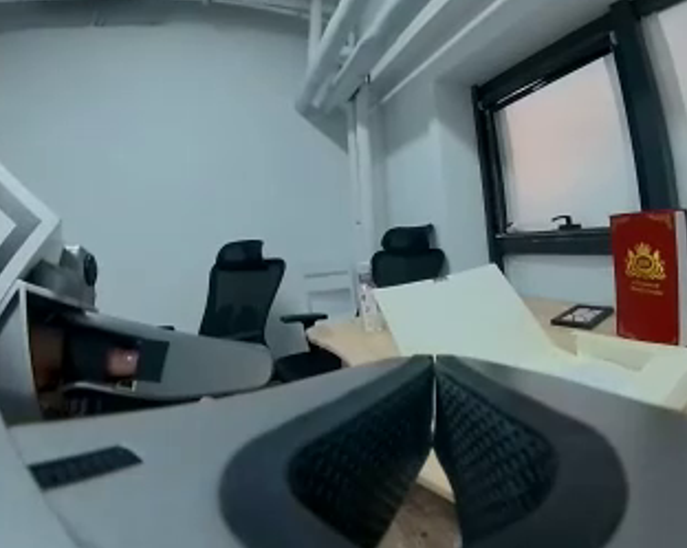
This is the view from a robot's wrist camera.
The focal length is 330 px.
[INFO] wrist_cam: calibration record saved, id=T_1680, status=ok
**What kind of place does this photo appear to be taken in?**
It appears to be an office with pale walls and exposed pipes near the ceiling.

**distance from camera to point (300, 412) (m)? Answer in a sentence.**
That's 0.08 m.

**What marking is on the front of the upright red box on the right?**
A gold crest with small lettering below it

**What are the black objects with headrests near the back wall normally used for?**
Sitting on

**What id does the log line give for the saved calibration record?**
The calibration record's id is T_1680.

